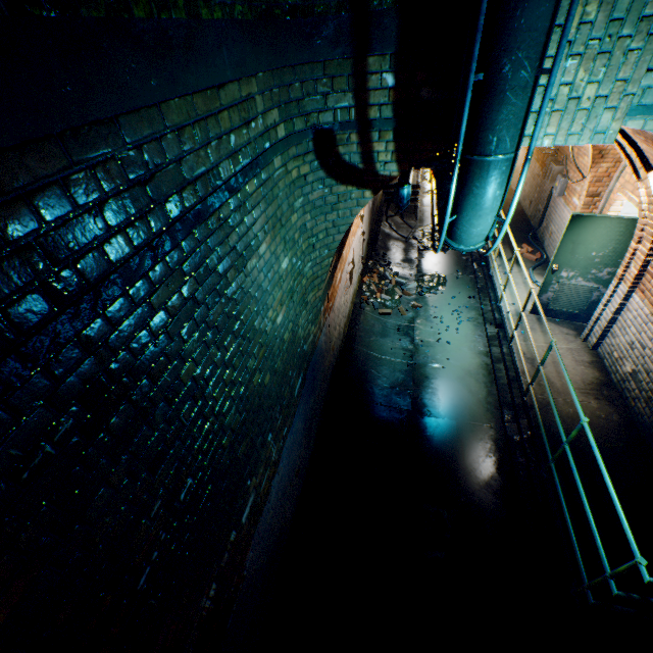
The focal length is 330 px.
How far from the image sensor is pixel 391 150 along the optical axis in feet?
10.4

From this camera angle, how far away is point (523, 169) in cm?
247

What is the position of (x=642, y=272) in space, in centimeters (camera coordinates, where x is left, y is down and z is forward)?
(-463, -79, 479)

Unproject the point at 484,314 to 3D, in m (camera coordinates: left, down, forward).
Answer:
(-3.91, -0.29, 8.10)

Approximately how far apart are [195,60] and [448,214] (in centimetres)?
214

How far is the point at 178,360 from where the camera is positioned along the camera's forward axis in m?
1.72

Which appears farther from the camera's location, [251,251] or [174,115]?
[251,251]

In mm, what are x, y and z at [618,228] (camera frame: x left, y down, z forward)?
(-4627, -1558, 5168)

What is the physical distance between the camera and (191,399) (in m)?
1.86

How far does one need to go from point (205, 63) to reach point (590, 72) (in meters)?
2.75

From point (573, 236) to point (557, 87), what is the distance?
3800 millimetres

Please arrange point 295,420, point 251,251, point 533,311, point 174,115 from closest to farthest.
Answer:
1. point 174,115
2. point 251,251
3. point 295,420
4. point 533,311

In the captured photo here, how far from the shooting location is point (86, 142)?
1146 millimetres

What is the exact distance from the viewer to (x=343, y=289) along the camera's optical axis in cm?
622

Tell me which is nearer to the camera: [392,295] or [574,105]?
[574,105]

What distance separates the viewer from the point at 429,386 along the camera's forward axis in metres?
6.79

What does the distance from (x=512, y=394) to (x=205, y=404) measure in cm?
601

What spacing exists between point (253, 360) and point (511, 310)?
243 inches

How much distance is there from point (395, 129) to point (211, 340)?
258 centimetres

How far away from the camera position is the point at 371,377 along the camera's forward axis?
678cm

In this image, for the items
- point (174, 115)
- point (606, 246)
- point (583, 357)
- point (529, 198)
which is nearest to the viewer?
point (174, 115)

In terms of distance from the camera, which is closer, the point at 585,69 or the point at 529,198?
the point at 585,69

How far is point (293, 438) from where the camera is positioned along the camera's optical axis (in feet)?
12.7
